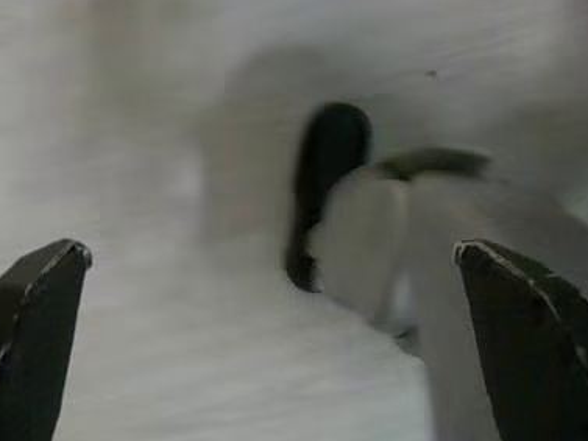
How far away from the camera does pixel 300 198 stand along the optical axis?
59.7 cm

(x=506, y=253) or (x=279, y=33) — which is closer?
(x=506, y=253)

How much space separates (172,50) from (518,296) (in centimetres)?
51.9

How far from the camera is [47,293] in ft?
0.29

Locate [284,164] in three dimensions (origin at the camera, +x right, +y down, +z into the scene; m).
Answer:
(-0.010, -0.054, 0.605)

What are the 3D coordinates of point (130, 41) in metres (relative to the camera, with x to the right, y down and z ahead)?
(-0.150, -0.164, 0.561)

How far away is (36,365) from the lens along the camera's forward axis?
0.08 metres

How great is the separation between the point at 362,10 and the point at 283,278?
0.26 meters

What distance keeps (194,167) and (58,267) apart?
507 millimetres

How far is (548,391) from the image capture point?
88mm

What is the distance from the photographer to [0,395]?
0.07 metres

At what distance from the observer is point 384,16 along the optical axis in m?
0.57

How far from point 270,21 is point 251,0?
2.5 centimetres

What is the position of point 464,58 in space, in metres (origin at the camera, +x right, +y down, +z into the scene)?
(0.158, -0.152, 0.601)

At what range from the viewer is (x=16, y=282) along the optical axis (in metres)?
0.08

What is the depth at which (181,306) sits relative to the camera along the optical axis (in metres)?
0.61

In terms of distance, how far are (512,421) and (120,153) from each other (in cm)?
53.1

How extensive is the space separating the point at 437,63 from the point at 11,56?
39.4 cm

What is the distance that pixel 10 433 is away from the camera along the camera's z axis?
7.5 centimetres
